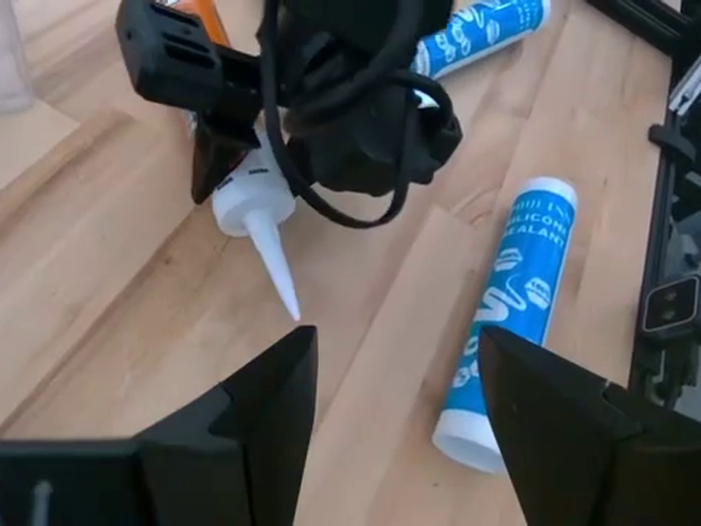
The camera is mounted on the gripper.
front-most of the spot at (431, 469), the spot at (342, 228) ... the spot at (431, 469)
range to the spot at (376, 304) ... 32.1 centimeters
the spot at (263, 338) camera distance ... 28.7 centimeters
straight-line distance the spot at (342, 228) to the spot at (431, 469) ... 16.8 centimeters
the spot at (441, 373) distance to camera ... 31.2 centimeters
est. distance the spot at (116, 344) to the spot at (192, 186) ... 10.2 centimeters
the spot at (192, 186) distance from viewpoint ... 29.1 centimeters
